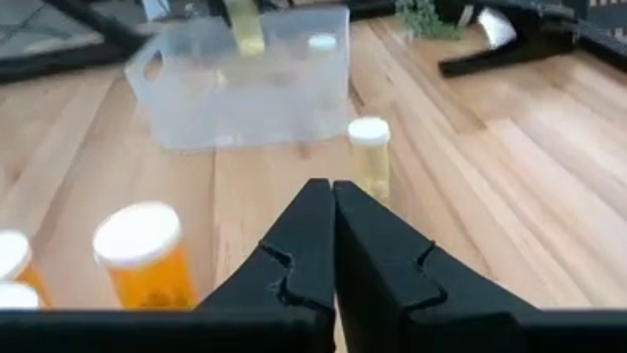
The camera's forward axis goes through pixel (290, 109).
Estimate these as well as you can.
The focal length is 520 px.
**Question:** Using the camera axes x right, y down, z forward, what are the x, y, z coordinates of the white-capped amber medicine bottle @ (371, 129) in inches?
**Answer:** [2.2, 0.5, 13.5]

